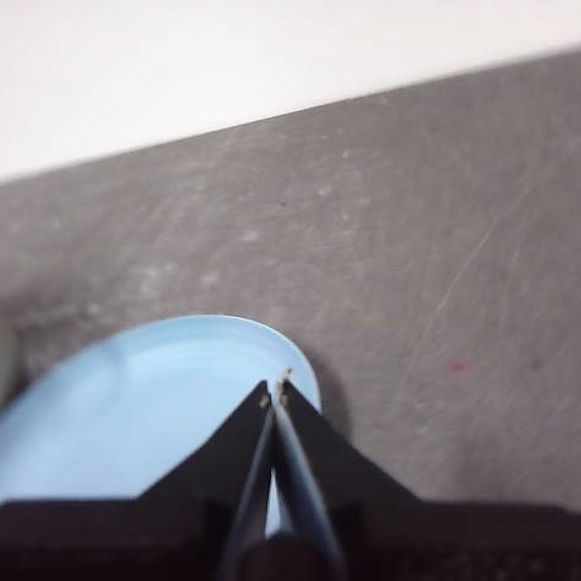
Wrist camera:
hmm, the blue plate at (120,424)... left of my hand or right?
Left
Which one, up or down in the camera frame, makes the tool point straight at the blue plate at (120,424)?
Down
Is the blue plate at (120,424) still farther away than 9 cm along the line the tool tip is pointing? True or false?
True
